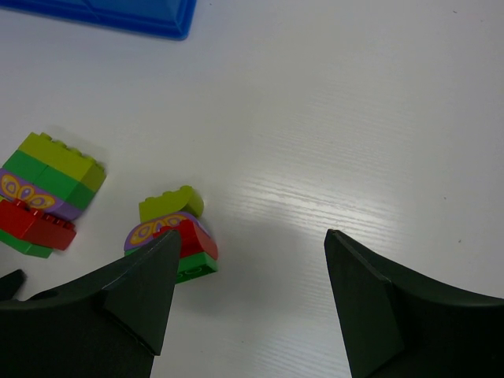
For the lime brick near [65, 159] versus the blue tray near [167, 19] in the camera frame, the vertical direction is down.
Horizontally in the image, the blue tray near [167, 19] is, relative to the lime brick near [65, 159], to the right.
